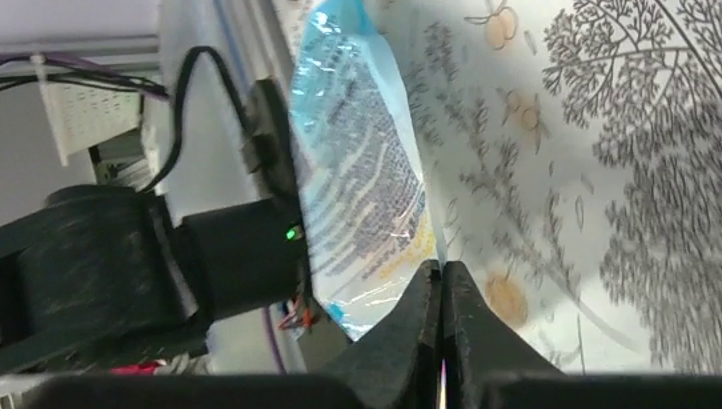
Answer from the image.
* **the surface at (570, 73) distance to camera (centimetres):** 15.5
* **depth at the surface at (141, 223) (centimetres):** 29.9
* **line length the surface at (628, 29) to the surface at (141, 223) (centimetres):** 24.3
